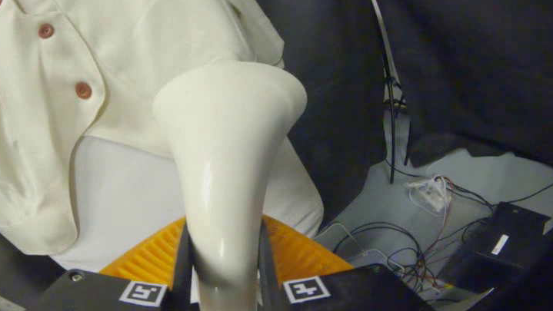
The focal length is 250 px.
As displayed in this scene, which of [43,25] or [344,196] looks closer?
[43,25]

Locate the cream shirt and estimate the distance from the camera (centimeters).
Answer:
(38, 62), 11.9 centimeters

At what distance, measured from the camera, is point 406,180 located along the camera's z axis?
1.075m

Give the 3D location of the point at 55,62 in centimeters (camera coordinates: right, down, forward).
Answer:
(-17.2, -7.9, 12.8)

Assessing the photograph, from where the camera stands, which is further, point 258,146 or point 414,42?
point 414,42

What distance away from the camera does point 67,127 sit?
6.02 inches

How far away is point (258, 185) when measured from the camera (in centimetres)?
12.7

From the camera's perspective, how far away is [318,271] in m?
0.093

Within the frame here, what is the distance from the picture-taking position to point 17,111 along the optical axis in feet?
0.396

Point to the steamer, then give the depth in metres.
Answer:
(225, 154), 0.120 metres

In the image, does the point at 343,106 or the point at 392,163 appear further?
the point at 392,163

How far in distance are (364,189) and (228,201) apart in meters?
1.098

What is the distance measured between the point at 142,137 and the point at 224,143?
105 mm

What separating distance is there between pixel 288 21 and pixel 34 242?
0.698m

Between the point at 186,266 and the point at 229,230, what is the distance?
29 mm

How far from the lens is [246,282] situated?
0.378 feet

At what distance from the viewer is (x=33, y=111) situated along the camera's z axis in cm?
12.9

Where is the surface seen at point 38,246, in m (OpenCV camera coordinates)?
(-0.233, 0.128, 0.156)

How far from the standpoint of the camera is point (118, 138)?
0.177 meters
